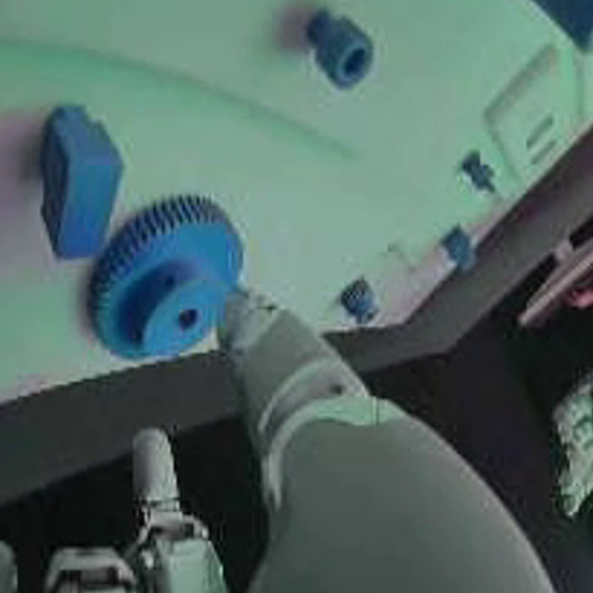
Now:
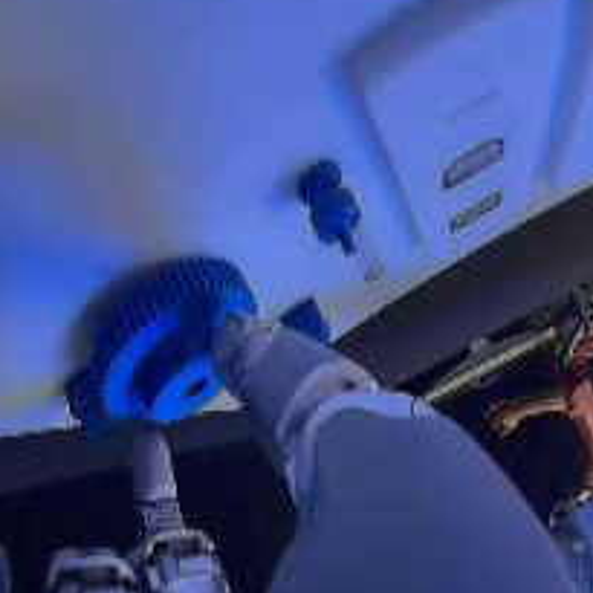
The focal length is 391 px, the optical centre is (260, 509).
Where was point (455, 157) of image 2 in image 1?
[531, 132]
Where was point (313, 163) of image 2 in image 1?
[467, 157]
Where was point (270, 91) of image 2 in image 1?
[462, 132]
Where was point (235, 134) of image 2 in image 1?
[448, 151]
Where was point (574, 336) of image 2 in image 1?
out of view
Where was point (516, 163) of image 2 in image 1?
[559, 123]
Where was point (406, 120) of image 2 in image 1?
[510, 128]
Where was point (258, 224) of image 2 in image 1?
[447, 188]
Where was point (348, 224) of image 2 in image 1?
[489, 178]
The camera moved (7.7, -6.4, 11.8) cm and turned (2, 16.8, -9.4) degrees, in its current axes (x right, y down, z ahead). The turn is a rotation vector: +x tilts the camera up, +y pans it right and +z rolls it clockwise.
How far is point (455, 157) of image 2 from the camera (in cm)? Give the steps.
In image 1: (531, 132)
Lens distortion: too large to triangulate
Depth by eye ~ 9.3 cm
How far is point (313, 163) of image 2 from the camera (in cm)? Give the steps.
In image 1: (467, 157)
Lens distortion: too large to triangulate
Depth by eye ~ 9.1 cm
